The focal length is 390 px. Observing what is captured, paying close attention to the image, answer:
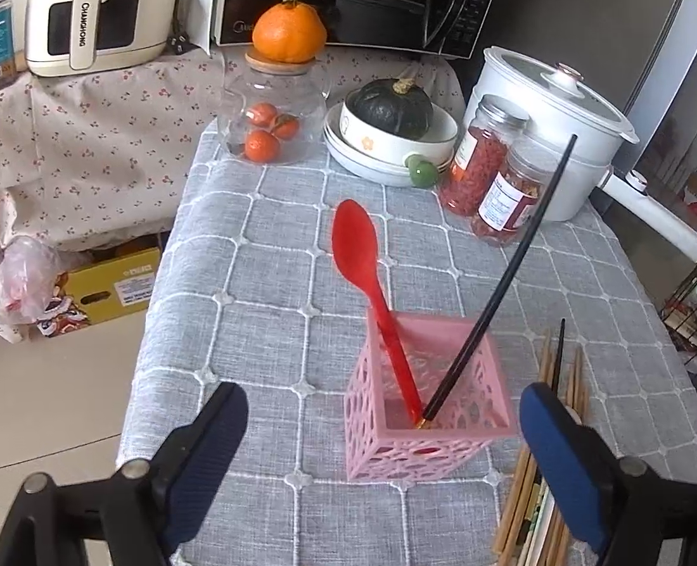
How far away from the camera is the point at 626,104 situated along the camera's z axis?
51.5 cm

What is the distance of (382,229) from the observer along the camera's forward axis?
0.41 meters

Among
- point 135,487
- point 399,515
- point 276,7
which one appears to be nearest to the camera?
point 135,487

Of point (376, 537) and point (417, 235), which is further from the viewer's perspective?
point (417, 235)

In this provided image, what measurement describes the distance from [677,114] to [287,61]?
2.282 feet

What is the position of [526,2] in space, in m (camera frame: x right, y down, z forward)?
(0.362, -0.600, 0.604)

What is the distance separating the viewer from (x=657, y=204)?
41.8cm

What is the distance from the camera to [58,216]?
1.473 ft

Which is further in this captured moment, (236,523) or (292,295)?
(292,295)

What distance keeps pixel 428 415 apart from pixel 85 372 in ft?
1.94

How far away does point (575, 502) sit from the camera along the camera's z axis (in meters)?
0.07

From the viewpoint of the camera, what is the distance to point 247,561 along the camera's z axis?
0.614ft

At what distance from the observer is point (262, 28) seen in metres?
0.34

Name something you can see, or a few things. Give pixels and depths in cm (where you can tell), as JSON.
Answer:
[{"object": "table", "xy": [248, 526], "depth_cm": 20.4}, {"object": "black chopstick", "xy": [498, 292]}, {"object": "pink holder", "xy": [429, 399]}, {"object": "red spoon", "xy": [368, 291], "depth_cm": 20.1}]

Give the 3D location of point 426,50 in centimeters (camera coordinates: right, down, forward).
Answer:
(12.2, -38.9, 55.8)

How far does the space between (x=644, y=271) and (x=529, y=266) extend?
3.418 ft

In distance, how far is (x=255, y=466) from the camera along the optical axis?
232mm

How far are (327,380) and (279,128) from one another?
336 mm
